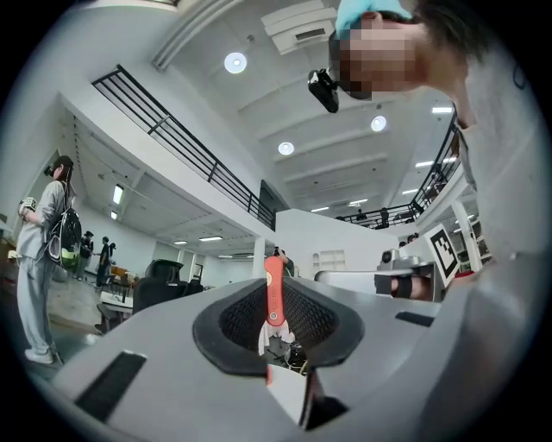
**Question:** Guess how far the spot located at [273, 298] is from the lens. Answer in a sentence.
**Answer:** From where the picture was taken, the spot located at [273, 298] is about 0.10 m away.

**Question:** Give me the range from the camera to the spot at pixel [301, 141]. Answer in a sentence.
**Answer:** The spot at pixel [301, 141] has a depth from the camera of 4.60 m.

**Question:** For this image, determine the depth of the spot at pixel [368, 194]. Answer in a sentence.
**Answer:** The spot at pixel [368, 194] has a depth from the camera of 6.67 m.

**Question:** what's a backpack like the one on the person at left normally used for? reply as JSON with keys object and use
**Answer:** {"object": "backpack", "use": "carrying belongings on the back"}

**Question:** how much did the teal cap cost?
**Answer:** The photo doesn't show a price, so I can't tell.

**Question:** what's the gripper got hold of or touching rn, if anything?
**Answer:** There's a long red-orange piece with a round spot on it in the middle of the gripper view, but I can't be sure whether it's being gripped.

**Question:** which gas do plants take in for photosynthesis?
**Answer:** Carbon dioxide

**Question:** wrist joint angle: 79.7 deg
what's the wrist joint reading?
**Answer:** 79.7 deg

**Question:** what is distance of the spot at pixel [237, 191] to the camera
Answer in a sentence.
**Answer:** The estimated depth of the spot at pixel [237, 191] from the camera is 3.51 m.

